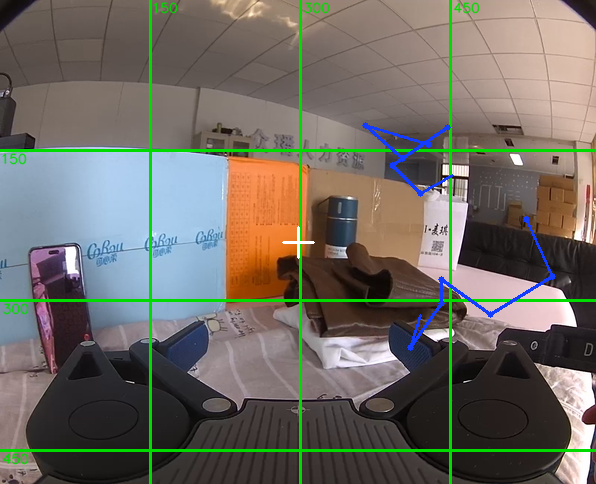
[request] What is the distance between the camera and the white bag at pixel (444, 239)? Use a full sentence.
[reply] The depth of the white bag at pixel (444, 239) is 34.6 inches.
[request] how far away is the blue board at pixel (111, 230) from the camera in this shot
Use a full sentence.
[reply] Measured from the camera, the blue board at pixel (111, 230) is 12.0 inches away.
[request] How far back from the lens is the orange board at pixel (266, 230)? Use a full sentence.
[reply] Along the camera's viewing axis, the orange board at pixel (266, 230) is 21.9 inches out.
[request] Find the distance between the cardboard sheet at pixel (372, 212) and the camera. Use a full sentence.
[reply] Relative to the camera, the cardboard sheet at pixel (372, 212) sits at a depth of 27.2 inches.
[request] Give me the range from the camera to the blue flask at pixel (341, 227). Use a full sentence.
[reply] The image puts the blue flask at pixel (341, 227) at a depth of 22.3 inches.
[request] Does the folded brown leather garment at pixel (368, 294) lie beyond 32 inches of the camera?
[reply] no
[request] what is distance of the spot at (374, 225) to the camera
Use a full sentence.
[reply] Relative to the camera, the spot at (374, 225) sits at a depth of 27.5 inches.
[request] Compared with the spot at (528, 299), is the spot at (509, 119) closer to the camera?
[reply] no
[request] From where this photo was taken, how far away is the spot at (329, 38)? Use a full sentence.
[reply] Seen from the camera, the spot at (329, 38) lies at a depth of 84.7 inches.
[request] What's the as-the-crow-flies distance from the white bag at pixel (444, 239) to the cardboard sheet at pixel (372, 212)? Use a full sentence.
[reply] The white bag at pixel (444, 239) and the cardboard sheet at pixel (372, 212) are 14.7 inches apart.
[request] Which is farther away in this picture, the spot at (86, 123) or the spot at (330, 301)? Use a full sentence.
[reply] Out of the spot at (86, 123) and the spot at (330, 301), the one further from the camera is the spot at (86, 123).
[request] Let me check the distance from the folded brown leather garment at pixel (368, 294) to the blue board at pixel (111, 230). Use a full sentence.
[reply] Measured in 3D, the distance from the folded brown leather garment at pixel (368, 294) to the blue board at pixel (111, 230) is 13.7 inches.
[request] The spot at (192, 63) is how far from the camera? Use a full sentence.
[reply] The spot at (192, 63) is at a depth of 102.5 inches.
